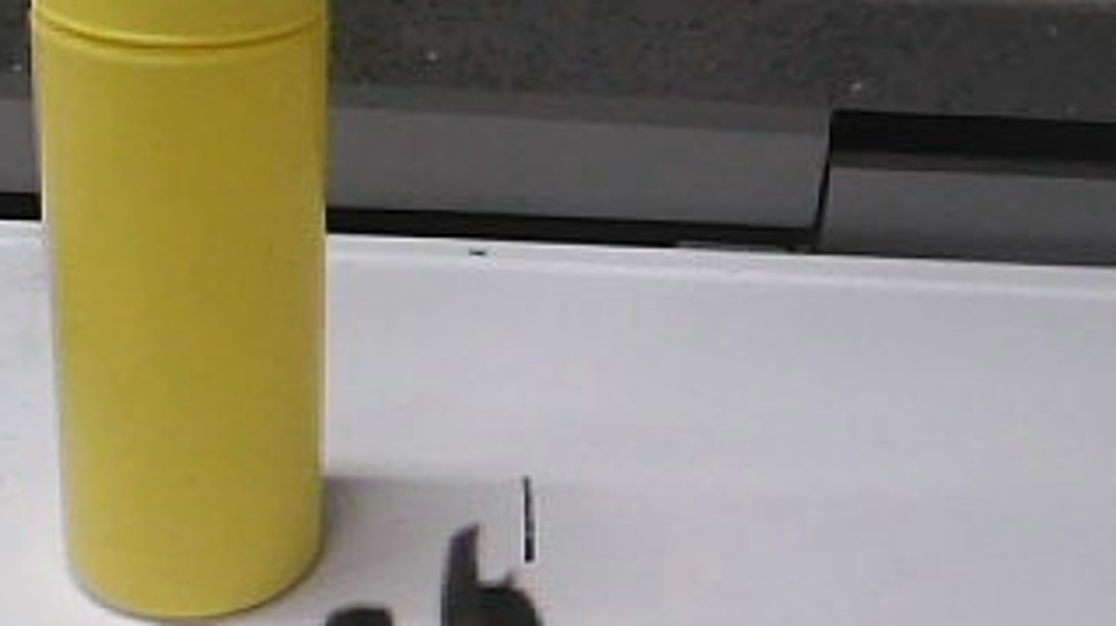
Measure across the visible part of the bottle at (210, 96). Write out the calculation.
Actual span ≈ 6.1 cm
Opposite edges: (36, 75), (328, 111)
Span in pixels = √((328 - 36)² + (111 - 75)²) = 294 px
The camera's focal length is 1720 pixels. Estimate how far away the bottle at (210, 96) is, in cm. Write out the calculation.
Distance from the camera = focal length × actual span / span in pixels = 1720 × 6.1 / 294 = 35.7 cm
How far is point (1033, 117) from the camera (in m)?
0.562
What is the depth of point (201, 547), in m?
0.395
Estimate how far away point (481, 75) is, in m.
0.569
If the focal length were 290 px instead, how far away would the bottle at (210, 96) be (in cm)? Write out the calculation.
Distance from the camera = focal length × actual span / span in pixels = 290 × 6.1 / 294 = 6.0 cm
